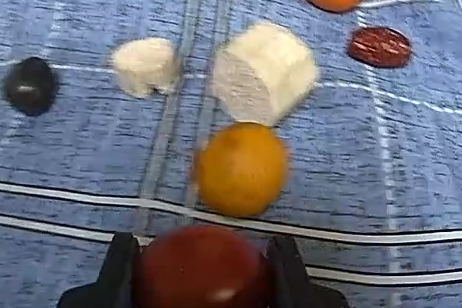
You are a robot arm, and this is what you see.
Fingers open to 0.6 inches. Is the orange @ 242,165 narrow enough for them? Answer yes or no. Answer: no
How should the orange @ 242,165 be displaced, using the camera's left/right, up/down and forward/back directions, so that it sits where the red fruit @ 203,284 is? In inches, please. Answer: left: 0.5, down: 0.9 and back: 1.9
